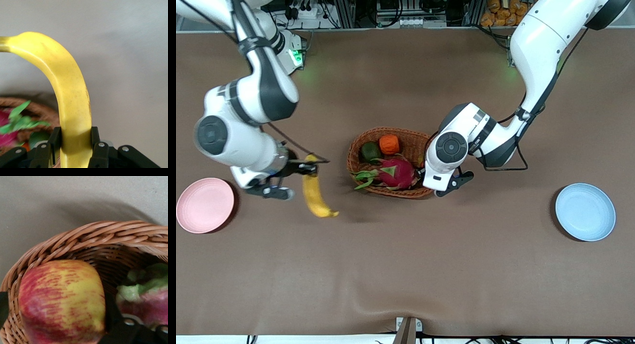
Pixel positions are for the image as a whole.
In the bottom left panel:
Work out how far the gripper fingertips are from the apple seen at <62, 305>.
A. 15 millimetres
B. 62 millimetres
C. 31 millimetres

B

